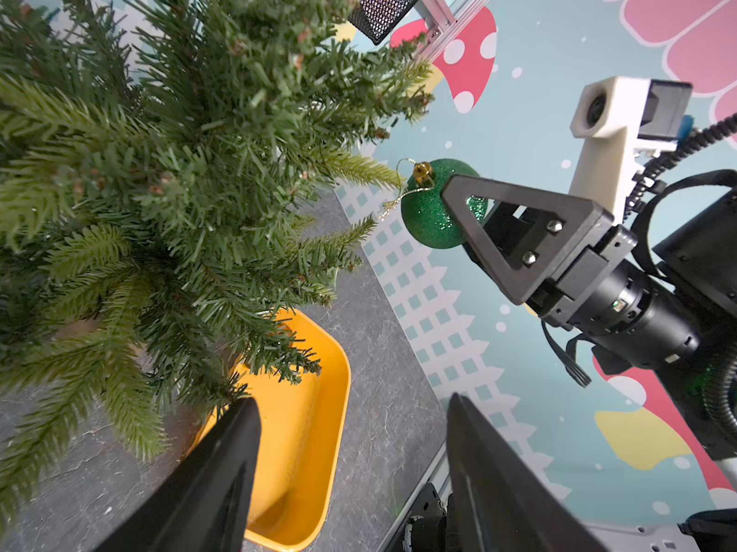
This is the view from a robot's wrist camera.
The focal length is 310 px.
Question: What's the distance to the point at (422, 458) from the camera position (millimeters)? Format: JSON
Answer: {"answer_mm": 607}

Question: Give the depth of the point at (309, 477) relative to the camera. Use millimeters. Format: JSON
Answer: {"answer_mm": 384}

Question: So how far away from us is the point at (6, 52) in this picture (millimeters)? Format: JSON
Answer: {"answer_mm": 109}

Question: Range to the point at (268, 355) (millimeters)? Format: JSON
Answer: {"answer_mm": 191}

Question: Please give distance of the point at (309, 477) from the point at (268, 355). Use millimeters. Format: JSON
Answer: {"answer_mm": 269}

Question: I want to know how far the point at (6, 52) is from the point at (87, 84). Use millimeters. Format: JSON
Answer: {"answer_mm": 26}

Question: How much distance separates the camera from the point at (87, 84) (millimeters)? Format: JSON
Answer: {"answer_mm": 132}

